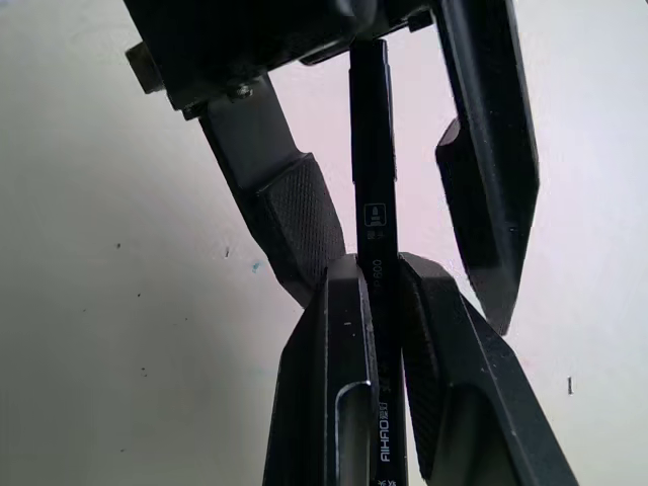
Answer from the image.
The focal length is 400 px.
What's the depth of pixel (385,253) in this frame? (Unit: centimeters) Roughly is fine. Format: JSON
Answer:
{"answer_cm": 9}
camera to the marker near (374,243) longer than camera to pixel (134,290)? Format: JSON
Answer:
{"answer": false}
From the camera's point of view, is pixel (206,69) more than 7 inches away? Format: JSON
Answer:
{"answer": false}
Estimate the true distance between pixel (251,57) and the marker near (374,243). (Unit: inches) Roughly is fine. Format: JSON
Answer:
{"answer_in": 2}
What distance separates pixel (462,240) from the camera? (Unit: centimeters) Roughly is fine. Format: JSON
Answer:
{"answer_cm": 8}
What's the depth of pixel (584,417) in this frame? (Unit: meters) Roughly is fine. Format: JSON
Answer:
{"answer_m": 0.14}
